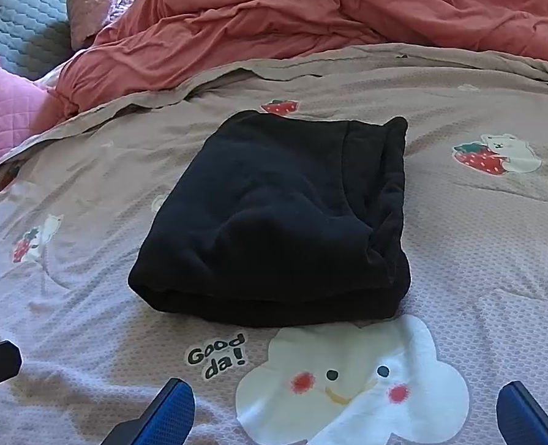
Prompt: Compared with the spot at column 169, row 145, is the spot at column 191, row 44 farther from the camera?
Response: Yes

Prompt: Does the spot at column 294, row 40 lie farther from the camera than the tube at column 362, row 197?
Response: The camera can't see the tube from here.

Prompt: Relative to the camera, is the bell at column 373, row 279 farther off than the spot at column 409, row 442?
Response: I don't see the bell anywhere in the frame.

Prompt: Give me the range from the camera to the folded black garment at column 282, row 221. Round it.
Response: About 24 centimetres

